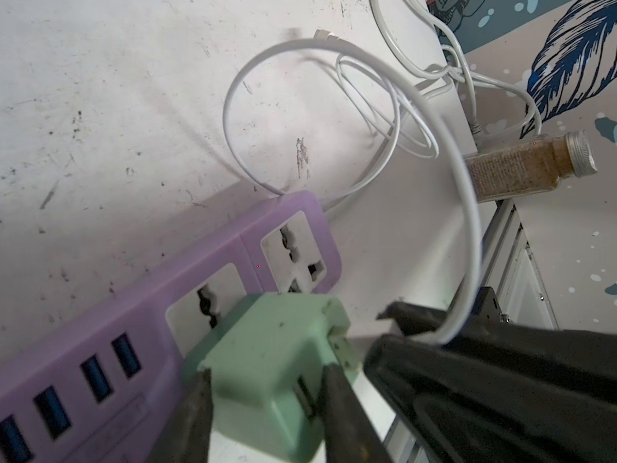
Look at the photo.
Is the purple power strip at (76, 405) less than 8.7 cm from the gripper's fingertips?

yes

